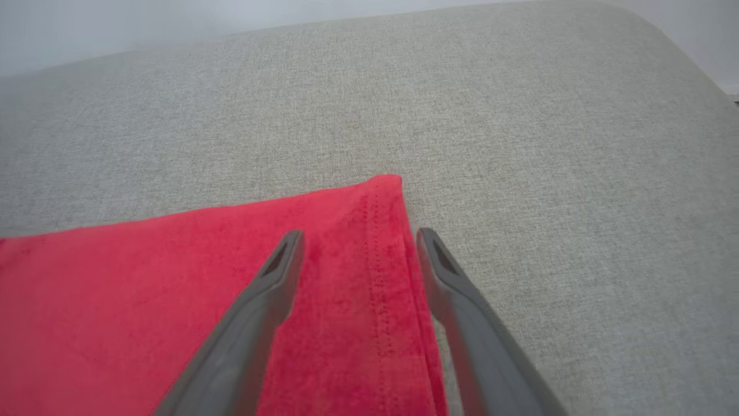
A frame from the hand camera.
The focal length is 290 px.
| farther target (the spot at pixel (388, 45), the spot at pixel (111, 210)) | spot at pixel (388, 45) |
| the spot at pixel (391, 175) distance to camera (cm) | 15 |
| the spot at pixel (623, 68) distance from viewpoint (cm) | 20 |
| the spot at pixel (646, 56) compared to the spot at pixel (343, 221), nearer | spot at pixel (343, 221) |
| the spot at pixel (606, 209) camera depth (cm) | 14 |
